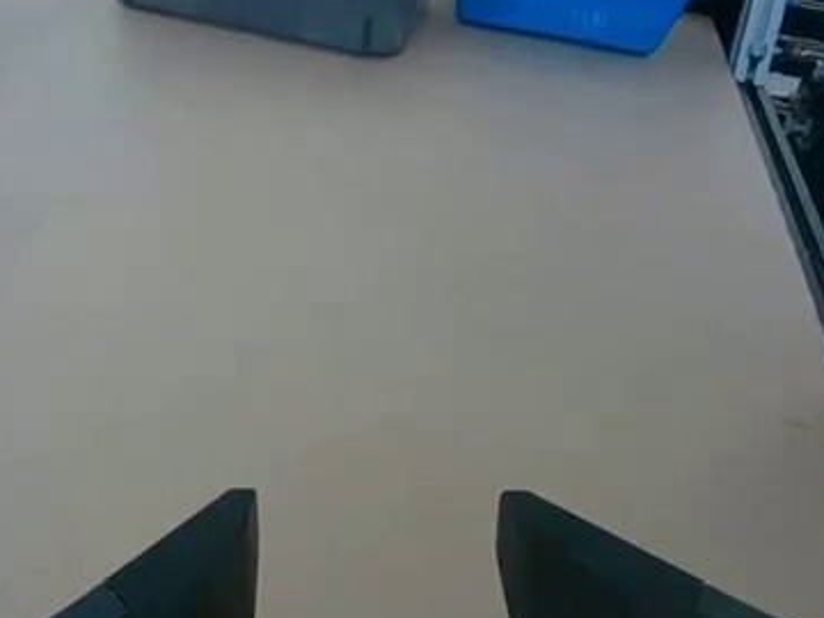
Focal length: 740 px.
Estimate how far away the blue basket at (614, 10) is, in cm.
48.8
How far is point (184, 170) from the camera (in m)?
0.35
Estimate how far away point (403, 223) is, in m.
0.35
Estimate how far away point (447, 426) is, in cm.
25.9
